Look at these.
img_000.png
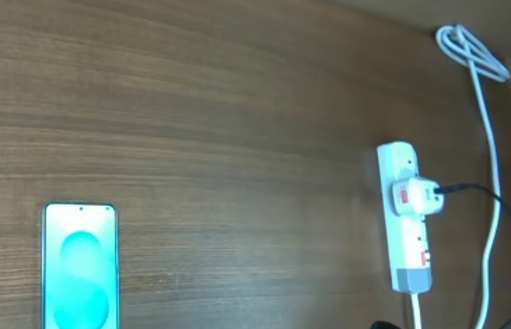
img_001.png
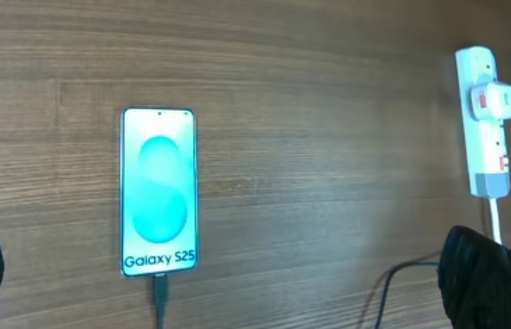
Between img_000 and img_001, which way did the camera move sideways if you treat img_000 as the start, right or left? left
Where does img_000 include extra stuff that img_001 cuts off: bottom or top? top
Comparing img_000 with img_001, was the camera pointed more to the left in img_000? no
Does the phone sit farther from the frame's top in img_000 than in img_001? yes
